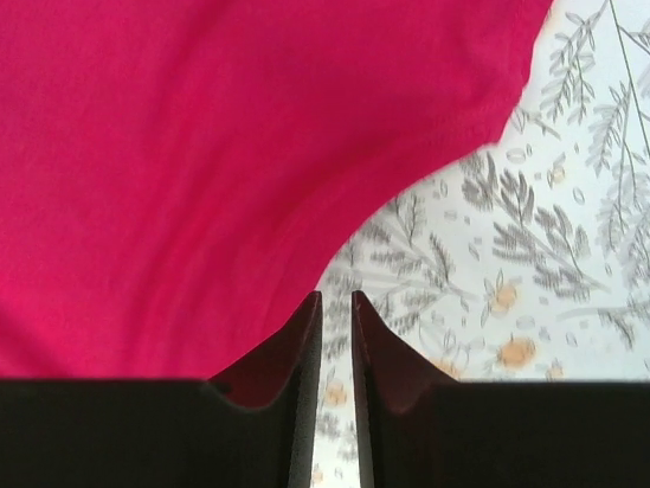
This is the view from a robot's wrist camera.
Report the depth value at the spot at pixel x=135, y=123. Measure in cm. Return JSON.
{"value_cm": 20.5}
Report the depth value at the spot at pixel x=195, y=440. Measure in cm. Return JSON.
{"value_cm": 3.7}
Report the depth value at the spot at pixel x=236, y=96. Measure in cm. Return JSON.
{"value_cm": 20.0}
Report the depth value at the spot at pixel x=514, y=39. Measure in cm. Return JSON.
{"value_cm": 19.0}
